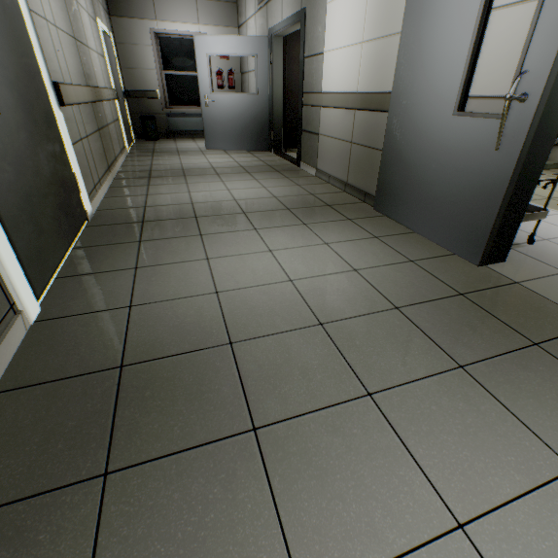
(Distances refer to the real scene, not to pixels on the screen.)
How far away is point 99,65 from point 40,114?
3723mm

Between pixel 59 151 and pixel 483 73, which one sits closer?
pixel 483 73

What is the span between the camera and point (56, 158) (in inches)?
99.1

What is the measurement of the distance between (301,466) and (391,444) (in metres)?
0.34

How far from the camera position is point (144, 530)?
907 millimetres

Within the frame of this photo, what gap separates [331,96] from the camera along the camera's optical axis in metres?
4.06

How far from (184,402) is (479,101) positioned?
270cm

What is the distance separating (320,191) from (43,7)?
318 centimetres

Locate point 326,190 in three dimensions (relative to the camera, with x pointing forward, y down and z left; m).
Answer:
(4.24, -1.22, -0.65)

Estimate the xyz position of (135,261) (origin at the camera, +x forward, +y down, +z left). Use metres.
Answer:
(2.36, -0.13, 1.06)

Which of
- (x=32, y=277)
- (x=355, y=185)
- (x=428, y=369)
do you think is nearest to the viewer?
(x=428, y=369)

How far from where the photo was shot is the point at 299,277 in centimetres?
217

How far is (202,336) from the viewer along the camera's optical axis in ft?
5.35

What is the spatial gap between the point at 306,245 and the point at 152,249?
126 cm

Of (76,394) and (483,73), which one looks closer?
(76,394)

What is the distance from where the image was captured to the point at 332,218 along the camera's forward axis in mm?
3244

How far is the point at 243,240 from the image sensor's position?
272 cm

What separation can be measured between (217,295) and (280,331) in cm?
54

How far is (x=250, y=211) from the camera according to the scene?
3.41 meters

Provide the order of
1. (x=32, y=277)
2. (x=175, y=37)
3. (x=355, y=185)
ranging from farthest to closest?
(x=175, y=37)
(x=355, y=185)
(x=32, y=277)

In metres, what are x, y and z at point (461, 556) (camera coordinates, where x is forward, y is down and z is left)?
(0.83, 0.77, -0.50)

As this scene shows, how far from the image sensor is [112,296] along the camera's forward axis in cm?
196

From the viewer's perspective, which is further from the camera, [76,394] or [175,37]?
[175,37]
